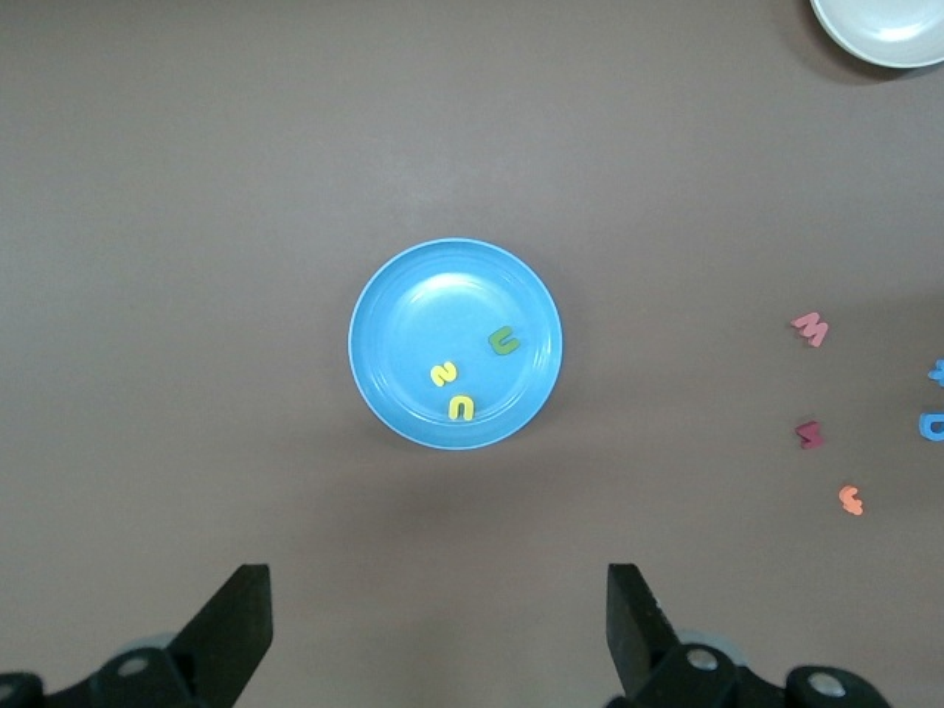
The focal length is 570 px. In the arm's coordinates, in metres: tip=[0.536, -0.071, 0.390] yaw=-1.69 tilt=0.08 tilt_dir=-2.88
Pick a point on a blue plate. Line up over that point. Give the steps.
Blue plate: at (457, 338)
Where the gripper would land: (453, 358)
Gap right in the image ≈ 0.005 m
Gap up in the image ≈ 0.020 m
Image right, in the arm's axes = (cos(yaw), sin(yaw)) = (cos(-1.69), sin(-1.69)) = (-0.119, -0.993)
Image up, in the arm's axes = (-sin(yaw), cos(yaw)) = (0.993, -0.119)
Move = gap right * image right + gap up * image up = 0.005 * (-0.119, -0.993) + 0.020 * (0.993, -0.119) = (0.019, -0.007) m
Target = tip + move = (0.536, -0.071) + (0.019, -0.007) = (0.555, -0.078) m
Distance to move = sqrt(0.019^2 + (-0.007)^2) = 0.02025 m
Lined up before the move (within 0.02 m)? 0.02025 >= 0.02, so no
